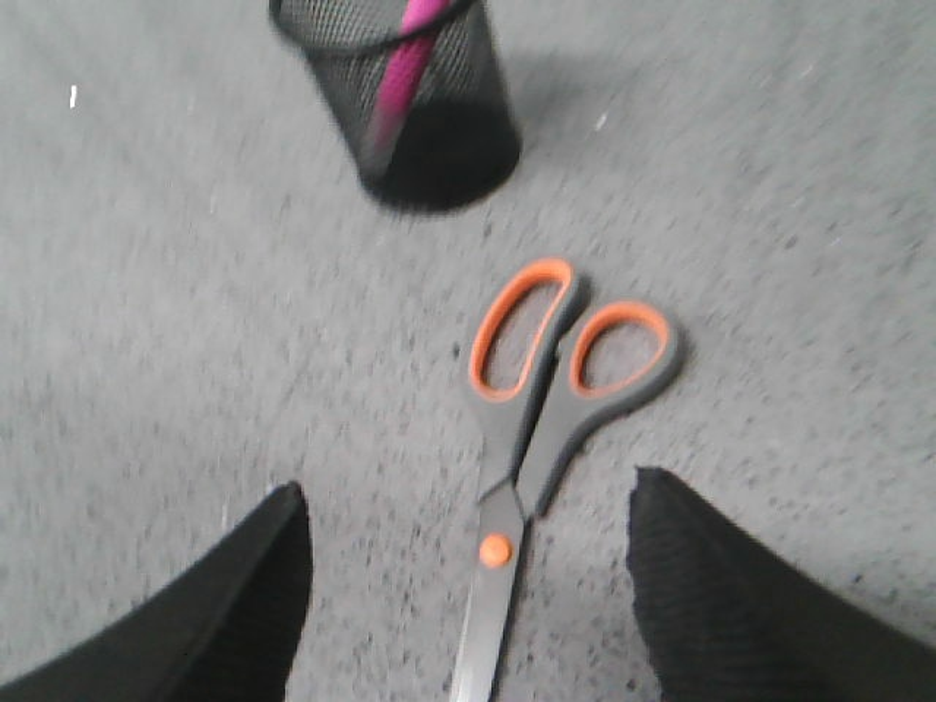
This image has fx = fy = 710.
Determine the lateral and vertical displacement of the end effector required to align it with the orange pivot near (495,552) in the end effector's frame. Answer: right by 0.8 centimeters, then down by 7.6 centimeters
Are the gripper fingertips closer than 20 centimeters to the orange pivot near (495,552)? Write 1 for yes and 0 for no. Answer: 1
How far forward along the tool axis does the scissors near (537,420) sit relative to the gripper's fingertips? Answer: 13.1 centimeters
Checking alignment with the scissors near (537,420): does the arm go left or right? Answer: right
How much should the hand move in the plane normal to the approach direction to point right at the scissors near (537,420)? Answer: right by 2.4 centimeters, then down by 4.8 centimeters
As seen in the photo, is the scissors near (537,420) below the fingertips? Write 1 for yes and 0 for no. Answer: 0
